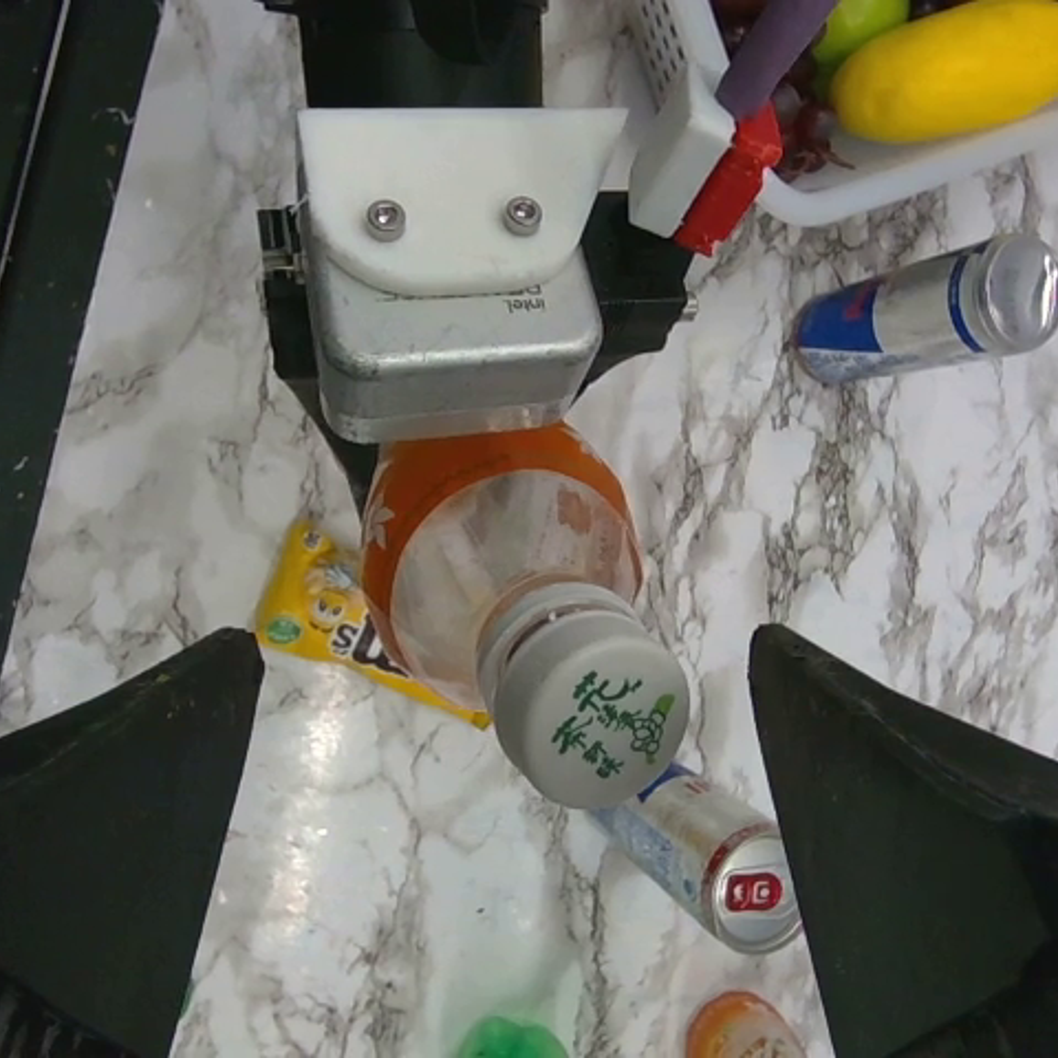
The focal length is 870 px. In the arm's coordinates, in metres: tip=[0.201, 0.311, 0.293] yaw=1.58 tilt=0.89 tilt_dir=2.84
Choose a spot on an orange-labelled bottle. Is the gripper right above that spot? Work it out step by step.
Orange-labelled bottle: at (501, 560)
Going straight down, the gripper lands at: (499, 647)
Error right in the image ≈ 0.002 m
Error up in the image ≈ 0.014 m
Image right, in the arm's axes = (cos(yaw), sin(yaw)) = (cos(1.58), sin(1.58)) = (-0.009, 1.000)
Image up, in the arm's axes = (-sin(yaw), cos(yaw)) = (-1.000, -0.009)
Move = error right × image right + error up × image up = 0.002 × (-0.009, 1.000) + 0.014 × (-1.000, -0.009) = (-0.014, 0.002) m
New position = tip + move = (0.201, 0.311) + (-0.014, 0.002) = (0.187, 0.313) m
Distance to move = √((-0.014)² + 0.002²) = 0.014 m
Lined up (within 0.02 m)? 0.014 < 0.02, so yes
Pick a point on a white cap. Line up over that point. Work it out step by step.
White cap: at (585, 693)
Going straight down, the gripper lands at: (499, 647)
Error right in the image ≈ 0.005 m
Error up in the image ≈ -0.003 m
Image right, in the arm's axes = (cos(yaw), sin(yaw)) = (cos(1.58), sin(1.58)) = (-0.009, 1.000)
Image up, in the arm's axes = (-sin(yaw), cos(yaw)) = (-1.000, -0.009)
Move = error right × image right + error up × image up = 0.005 × (-0.009, 1.000) + (-0.003) × (-1.000, -0.009) = (0.003, 0.005) m
New position = tip + move = (0.201, 0.311) + (0.003, 0.005) = (0.204, 0.316) m
Distance to move = √(0.003² + 0.005²) = 0.006 m
Lined up before the move (within 0.02 m)? 0.006 < 0.02, so yes
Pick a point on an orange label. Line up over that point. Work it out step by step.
Orange label: at (424, 472)
Going straight down, the gripper lands at: (499, 647)
Error right in the image ≈ -0.007 m
Error up in the image ≈ 0.031 m
Image right, in the arm's axes = (cos(yaw), sin(yaw)) = (cos(1.58), sin(1.58)) = (-0.009, 1.000)
Image up, in the arm's axes = (-sin(yaw), cos(yaw)) = (-1.000, -0.009)
Move = error right × image right + error up × image up = -0.007 × (-0.009, 1.000) + 0.031 × (-1.000, -0.009) = (-0.031, -0.007) m
New position = tip + move = (0.201, 0.311) + (-0.031, -0.007) = (0.170, 0.304) m
Distance to move = √((-0.031)² + (-0.007)²) = 0.032 m
Lined up before the move (within 0.02 m)? 0.032 ≥ 0.02, so no
